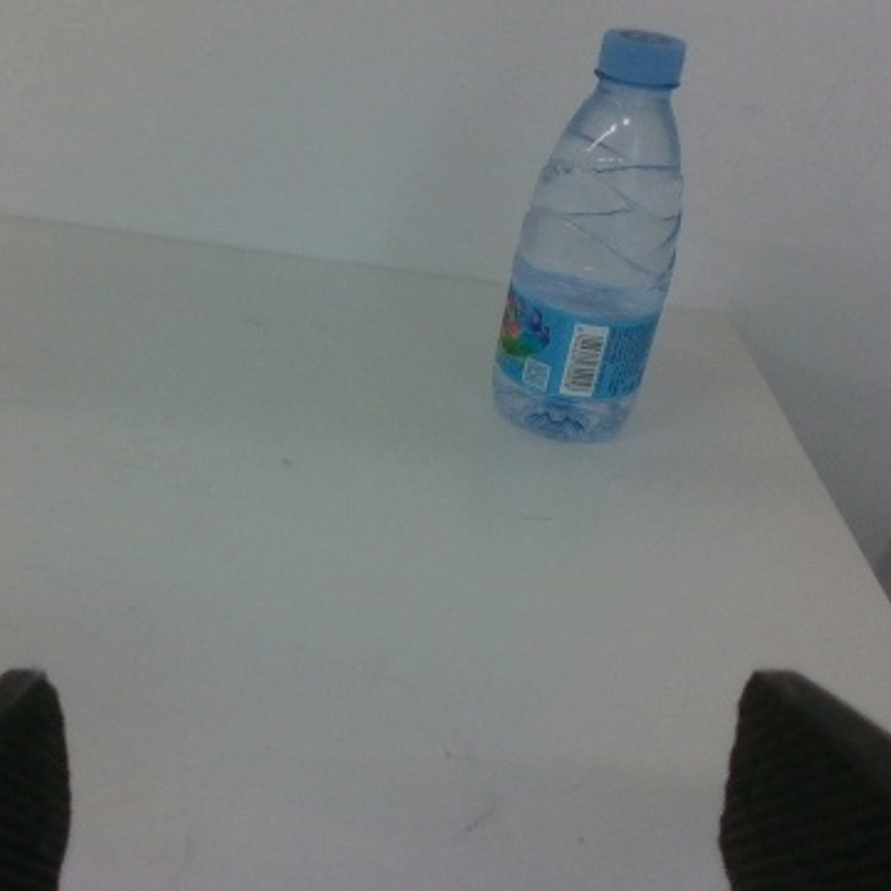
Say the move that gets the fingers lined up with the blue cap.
10.2 cm right and 6.0 cm up
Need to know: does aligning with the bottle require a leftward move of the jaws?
No
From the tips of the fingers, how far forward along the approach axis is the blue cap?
34.6 cm
